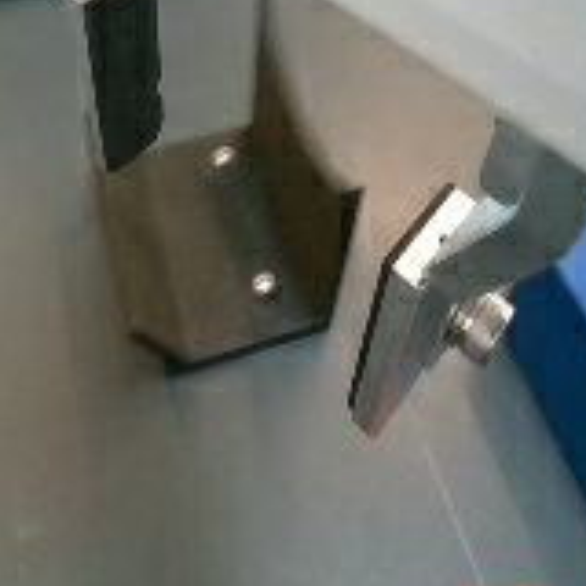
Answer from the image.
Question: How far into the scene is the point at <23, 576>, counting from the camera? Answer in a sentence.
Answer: It's roughly 0.22 m from the lens.

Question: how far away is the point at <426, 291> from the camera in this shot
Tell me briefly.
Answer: Estimated at 0.12 m.

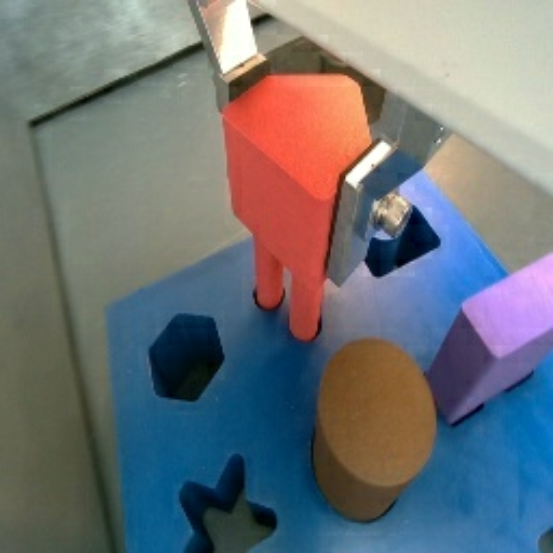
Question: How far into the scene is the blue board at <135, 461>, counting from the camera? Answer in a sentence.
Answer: It's roughly 0.16 m from the lens.

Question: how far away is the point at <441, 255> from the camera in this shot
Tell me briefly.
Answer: Estimated at 0.21 m.

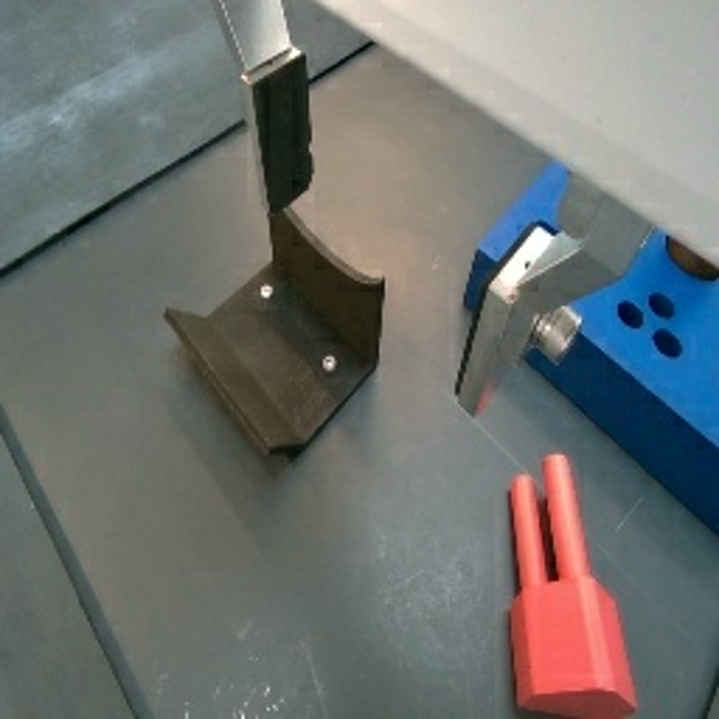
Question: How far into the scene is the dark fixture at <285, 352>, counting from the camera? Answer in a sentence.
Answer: It's roughly 0.34 m from the lens.

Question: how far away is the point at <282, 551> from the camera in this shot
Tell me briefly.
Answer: Estimated at 0.28 m.

